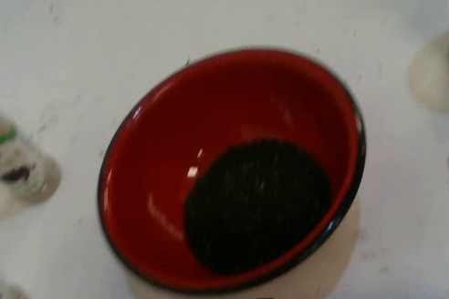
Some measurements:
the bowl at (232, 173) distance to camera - 36.2cm
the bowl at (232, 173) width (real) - 15.7cm
